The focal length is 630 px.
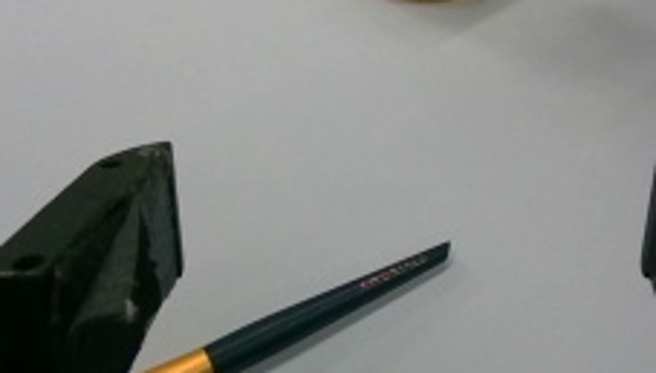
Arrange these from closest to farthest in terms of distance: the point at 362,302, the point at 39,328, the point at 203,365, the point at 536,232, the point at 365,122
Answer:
1. the point at 39,328
2. the point at 203,365
3. the point at 362,302
4. the point at 536,232
5. the point at 365,122

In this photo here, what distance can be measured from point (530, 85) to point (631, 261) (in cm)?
12.5

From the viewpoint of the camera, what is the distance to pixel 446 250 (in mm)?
251

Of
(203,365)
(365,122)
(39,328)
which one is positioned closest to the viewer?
(39,328)

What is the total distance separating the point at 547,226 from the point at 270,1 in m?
0.23

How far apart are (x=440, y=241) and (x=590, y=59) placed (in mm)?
183

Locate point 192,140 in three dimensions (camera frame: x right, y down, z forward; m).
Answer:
(-0.064, -0.023, 0.304)

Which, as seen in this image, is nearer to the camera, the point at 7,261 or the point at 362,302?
the point at 7,261

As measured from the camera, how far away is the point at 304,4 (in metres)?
0.40

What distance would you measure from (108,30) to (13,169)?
0.400 ft

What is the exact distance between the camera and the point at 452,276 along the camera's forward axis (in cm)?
25.1

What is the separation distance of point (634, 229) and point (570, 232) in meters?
0.03

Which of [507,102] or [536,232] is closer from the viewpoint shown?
[536,232]

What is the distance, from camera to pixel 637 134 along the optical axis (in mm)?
318

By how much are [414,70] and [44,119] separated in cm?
19.5

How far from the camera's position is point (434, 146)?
307 mm

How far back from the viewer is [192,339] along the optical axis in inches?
8.97

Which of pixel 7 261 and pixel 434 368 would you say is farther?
pixel 434 368

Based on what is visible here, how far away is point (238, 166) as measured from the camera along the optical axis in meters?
0.29

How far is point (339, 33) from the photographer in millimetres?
379

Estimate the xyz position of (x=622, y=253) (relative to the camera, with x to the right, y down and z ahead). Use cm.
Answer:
(12.5, 2.8, 26.1)

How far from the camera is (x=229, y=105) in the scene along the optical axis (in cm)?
32.4

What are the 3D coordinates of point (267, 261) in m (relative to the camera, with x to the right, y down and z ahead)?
(-0.023, 0.029, 0.253)
